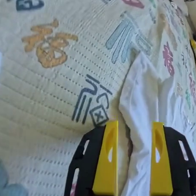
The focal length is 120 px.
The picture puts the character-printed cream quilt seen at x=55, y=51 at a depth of 18.4 centimeters.
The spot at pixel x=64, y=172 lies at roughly 15.7 centimeters from the camera.
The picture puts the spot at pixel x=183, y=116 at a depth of 45.7 centimeters.
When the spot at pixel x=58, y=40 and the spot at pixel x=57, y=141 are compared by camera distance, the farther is the spot at pixel x=58, y=40.
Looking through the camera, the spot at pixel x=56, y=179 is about 14.7 centimeters away.
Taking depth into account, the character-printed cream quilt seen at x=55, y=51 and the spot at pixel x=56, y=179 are 18.9 centimeters apart.
